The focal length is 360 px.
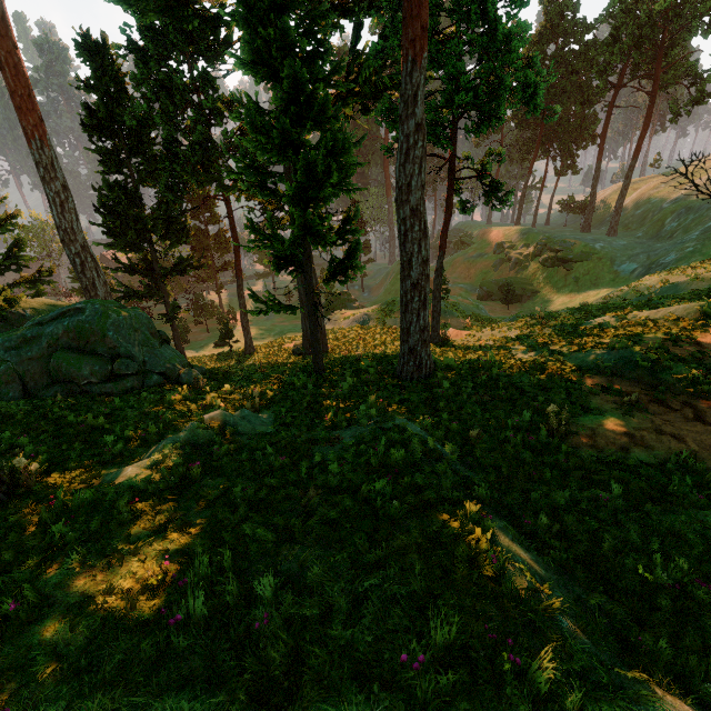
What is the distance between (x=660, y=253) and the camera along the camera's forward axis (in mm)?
37344

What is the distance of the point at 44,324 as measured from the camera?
14500 millimetres

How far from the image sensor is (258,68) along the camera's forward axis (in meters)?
10.2

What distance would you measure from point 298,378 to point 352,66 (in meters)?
17.4

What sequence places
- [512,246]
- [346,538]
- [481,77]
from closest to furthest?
[346,538], [481,77], [512,246]

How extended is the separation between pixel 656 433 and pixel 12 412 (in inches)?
660

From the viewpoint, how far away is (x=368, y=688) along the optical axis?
2.61m

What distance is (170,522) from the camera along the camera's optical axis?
4934mm

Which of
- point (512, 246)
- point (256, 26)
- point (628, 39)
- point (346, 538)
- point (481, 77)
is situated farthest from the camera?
point (512, 246)

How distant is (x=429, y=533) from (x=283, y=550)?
1665mm

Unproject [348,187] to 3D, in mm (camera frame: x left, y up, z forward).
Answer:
(267, 6214, 13125)

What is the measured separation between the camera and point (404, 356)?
1204cm

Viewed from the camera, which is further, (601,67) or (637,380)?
(601,67)

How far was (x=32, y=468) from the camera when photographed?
613 centimetres

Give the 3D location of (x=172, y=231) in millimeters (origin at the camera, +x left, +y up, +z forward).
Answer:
(15591, 10567, 30328)

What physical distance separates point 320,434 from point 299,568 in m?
4.19

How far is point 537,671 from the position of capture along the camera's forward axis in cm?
252

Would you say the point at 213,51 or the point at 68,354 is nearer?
the point at 68,354

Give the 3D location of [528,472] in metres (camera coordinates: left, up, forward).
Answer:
(-3.18, -2.16, 6.54)

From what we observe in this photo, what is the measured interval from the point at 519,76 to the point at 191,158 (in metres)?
20.6

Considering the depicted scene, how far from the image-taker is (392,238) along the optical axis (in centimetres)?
7319

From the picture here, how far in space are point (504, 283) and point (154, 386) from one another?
4428 centimetres

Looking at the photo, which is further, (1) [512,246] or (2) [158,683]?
(1) [512,246]
